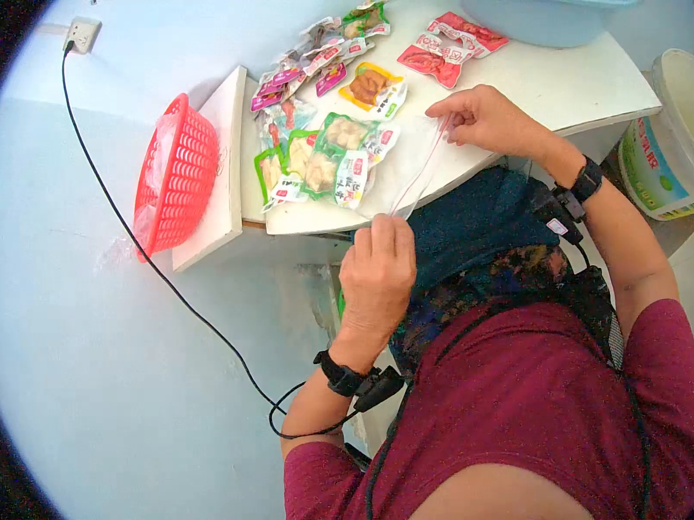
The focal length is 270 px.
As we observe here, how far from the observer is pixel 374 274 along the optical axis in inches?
9.27

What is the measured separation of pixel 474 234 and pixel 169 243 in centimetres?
56.2

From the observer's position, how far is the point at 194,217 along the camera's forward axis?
0.44m

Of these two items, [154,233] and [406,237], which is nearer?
[406,237]

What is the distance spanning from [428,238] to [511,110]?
0.28m

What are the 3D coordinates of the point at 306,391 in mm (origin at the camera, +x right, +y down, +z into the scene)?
(-54, 164, 304)

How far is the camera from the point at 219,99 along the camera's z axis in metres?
0.50

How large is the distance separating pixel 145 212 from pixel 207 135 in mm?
184

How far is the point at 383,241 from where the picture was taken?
238 millimetres

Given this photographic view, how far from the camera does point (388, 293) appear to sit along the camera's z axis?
23.5 centimetres

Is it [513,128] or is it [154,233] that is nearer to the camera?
[513,128]

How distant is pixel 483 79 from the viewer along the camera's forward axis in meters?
0.27

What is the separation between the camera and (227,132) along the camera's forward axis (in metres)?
0.45

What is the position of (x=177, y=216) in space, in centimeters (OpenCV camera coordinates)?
(-30.5, -7.4, 40.3)

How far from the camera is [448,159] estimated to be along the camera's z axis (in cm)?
31.1

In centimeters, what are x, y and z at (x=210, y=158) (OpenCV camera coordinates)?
(-25.9, -18.4, 42.4)

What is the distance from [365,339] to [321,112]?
0.41 m

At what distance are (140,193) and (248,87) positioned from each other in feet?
1.25

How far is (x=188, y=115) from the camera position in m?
0.37

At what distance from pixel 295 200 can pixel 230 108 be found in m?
0.27
